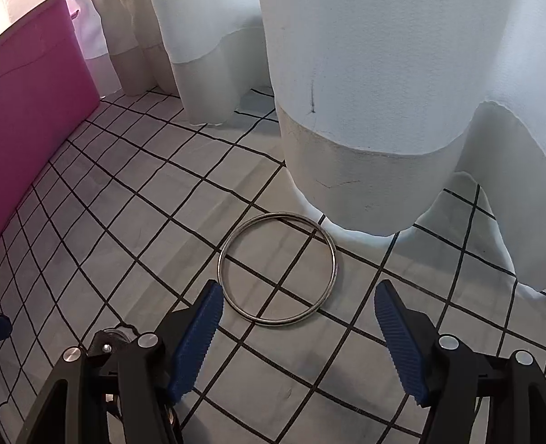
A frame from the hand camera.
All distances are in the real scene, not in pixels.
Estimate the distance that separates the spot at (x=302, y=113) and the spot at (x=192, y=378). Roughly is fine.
Somewhere around 11 cm.
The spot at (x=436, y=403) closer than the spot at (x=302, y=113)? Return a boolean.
True
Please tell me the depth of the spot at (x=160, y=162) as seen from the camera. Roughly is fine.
Maybe 22 cm.
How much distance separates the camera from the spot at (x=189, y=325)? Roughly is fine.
9 cm or so.
